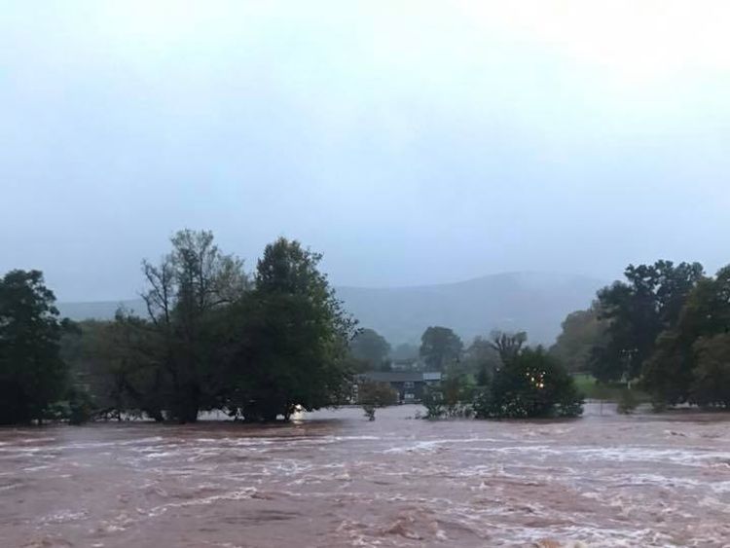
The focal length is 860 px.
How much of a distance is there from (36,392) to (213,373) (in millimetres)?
7891

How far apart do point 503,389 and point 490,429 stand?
22.9ft

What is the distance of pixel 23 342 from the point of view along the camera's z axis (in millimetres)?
38719

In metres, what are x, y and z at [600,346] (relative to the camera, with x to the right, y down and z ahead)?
(16.60, 5.09, 60.88)

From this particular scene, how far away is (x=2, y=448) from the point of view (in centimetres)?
2655

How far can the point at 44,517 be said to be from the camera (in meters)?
12.8

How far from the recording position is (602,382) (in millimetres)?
57156

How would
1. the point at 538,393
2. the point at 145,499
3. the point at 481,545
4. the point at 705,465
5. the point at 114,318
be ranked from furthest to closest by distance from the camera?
the point at 114,318, the point at 538,393, the point at 705,465, the point at 145,499, the point at 481,545

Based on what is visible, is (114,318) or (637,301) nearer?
(114,318)

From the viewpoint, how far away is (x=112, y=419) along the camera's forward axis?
4384cm

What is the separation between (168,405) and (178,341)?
3.30 metres

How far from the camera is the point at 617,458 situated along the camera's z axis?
1934 cm

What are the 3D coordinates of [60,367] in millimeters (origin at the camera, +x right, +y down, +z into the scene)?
(-13897, 4269, 39375)

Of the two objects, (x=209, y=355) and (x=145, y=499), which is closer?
(x=145, y=499)

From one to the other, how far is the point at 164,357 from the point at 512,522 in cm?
3179

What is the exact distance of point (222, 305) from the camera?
145 ft

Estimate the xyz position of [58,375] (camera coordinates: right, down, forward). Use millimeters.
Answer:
(-13952, 4614, 39281)

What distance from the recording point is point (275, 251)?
45.1 metres

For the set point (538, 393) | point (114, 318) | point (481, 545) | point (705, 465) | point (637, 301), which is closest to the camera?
point (481, 545)

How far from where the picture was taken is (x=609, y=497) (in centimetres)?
1360

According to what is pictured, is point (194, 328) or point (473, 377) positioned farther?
point (473, 377)

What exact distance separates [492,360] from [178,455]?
4490 centimetres

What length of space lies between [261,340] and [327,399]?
4199 mm
